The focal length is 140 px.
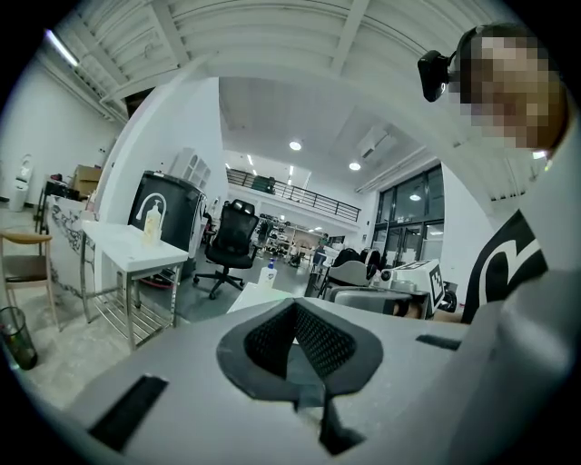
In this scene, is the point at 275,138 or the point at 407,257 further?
the point at 275,138

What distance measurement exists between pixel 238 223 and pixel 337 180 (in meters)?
6.545

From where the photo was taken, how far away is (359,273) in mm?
1479

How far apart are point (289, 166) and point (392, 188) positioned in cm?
508.8

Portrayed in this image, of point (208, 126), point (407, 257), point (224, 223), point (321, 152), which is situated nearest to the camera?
point (224, 223)

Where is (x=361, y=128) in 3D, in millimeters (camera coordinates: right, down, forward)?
(2688, -3952, 4280)

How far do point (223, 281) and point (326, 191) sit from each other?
21.352ft

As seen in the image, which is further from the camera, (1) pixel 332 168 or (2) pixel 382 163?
(1) pixel 332 168

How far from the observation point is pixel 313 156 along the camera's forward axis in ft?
20.667

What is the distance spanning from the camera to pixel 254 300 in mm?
605

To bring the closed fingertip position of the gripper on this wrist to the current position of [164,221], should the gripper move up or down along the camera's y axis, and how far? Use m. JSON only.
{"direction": "up", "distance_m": 0.135}

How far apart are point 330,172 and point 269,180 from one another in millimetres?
3244

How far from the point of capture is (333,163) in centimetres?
638.0

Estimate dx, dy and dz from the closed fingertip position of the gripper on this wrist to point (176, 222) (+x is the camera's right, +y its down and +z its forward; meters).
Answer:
(-1.077, -0.130, 0.942)

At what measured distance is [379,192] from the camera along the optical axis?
596.7 centimetres

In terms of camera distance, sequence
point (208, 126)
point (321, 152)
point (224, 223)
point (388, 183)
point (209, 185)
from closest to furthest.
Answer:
point (224, 223) < point (208, 126) < point (209, 185) < point (388, 183) < point (321, 152)

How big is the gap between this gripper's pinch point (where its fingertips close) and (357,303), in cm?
7.9

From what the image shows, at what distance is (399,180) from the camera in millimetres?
4646

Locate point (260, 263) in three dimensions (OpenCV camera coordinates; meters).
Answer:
(-0.836, 0.897, 3.567)

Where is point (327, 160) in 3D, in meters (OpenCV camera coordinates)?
(1.753, -3.521, 6.364)

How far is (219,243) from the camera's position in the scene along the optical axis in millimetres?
1657

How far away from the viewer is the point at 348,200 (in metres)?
6.869

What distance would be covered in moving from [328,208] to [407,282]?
6.889 metres

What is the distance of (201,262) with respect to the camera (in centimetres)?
207.5

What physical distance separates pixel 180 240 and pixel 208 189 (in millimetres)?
2807

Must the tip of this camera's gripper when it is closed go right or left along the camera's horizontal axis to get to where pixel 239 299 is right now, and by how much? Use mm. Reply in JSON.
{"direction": "left", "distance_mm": 245}
